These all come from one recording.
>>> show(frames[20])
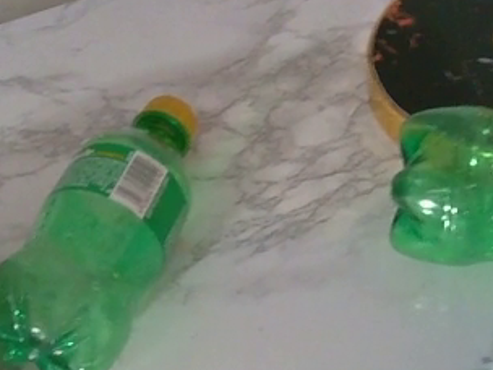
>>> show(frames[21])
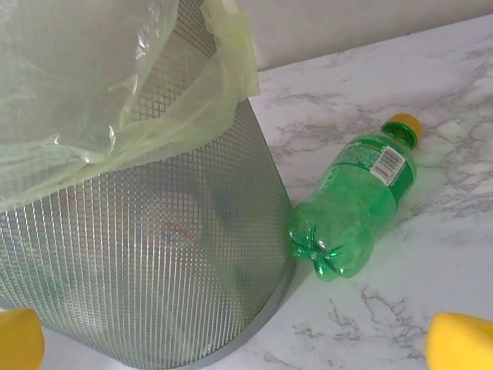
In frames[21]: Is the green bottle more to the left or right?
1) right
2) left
1
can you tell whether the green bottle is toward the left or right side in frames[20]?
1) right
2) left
2
